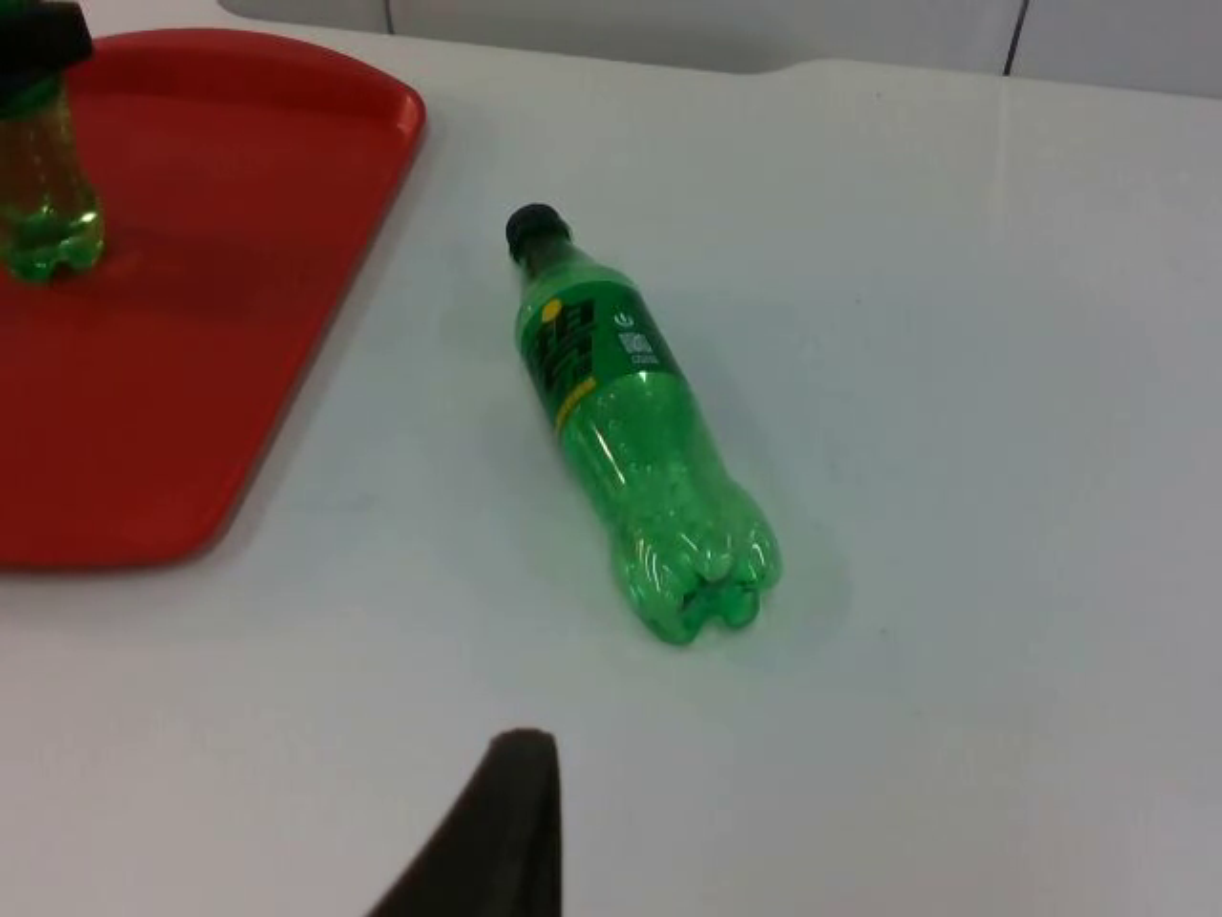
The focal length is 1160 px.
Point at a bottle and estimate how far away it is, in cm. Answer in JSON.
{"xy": [694, 545], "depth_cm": 43.7}
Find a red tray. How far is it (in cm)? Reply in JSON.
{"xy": [249, 157], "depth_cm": 66.4}
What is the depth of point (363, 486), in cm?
50.9
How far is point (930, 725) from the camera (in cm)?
43.2
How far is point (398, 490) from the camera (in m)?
0.507
